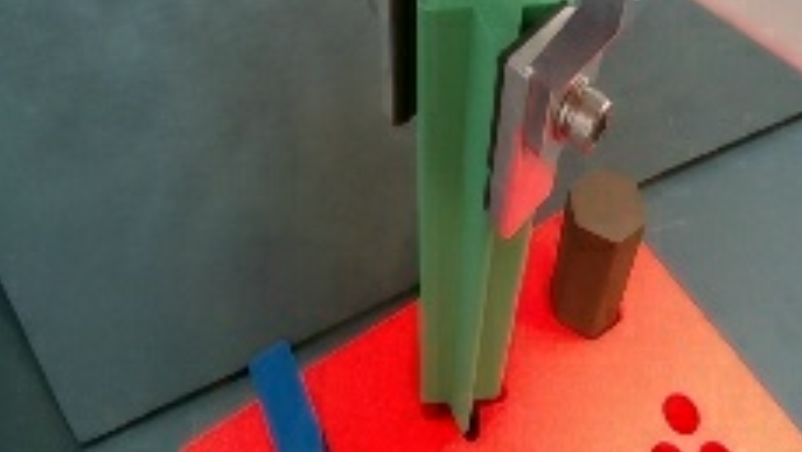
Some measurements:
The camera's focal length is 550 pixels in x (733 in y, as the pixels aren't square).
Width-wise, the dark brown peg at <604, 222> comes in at 0.030 metres.
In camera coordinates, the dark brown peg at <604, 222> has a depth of 0.222 metres.
